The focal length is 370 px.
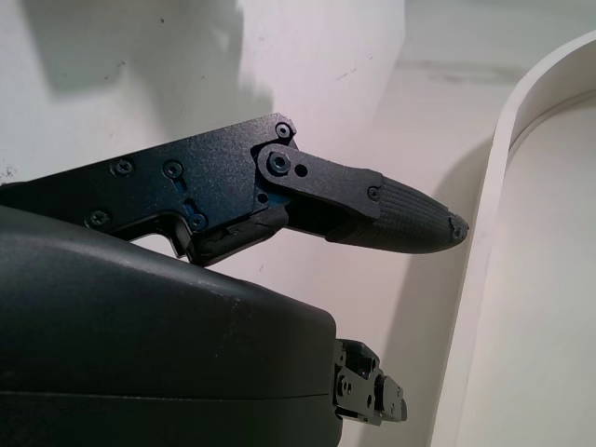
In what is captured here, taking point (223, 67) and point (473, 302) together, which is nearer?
point (223, 67)

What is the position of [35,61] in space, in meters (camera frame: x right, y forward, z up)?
(-0.144, 0.194, 0.087)

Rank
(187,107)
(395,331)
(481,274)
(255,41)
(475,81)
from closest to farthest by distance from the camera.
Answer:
(187,107), (255,41), (481,274), (395,331), (475,81)

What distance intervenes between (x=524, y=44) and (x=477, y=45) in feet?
0.474

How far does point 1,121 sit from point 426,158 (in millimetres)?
1074

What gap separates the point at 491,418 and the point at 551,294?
0.283 meters

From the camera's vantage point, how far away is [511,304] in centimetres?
76.4

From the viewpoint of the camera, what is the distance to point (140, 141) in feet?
0.879

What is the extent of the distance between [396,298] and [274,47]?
23.96 inches

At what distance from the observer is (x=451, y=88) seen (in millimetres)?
1214

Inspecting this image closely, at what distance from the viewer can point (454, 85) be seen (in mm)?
1217

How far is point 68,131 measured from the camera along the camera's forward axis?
0.218m

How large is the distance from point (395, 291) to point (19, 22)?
2.563ft

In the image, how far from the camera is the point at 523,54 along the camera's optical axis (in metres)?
1.182

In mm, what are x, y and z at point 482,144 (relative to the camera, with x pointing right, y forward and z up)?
(531, 1093, 239)

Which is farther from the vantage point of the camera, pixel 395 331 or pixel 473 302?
pixel 395 331

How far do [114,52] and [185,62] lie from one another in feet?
0.220

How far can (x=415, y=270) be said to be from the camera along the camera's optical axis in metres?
0.850

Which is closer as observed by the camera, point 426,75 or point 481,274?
point 481,274

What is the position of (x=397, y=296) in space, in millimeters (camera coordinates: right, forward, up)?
(207, 831, -164)

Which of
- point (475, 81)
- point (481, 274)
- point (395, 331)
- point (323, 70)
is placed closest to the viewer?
point (323, 70)

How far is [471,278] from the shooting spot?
659 mm

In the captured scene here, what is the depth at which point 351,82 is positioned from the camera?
0.661 metres
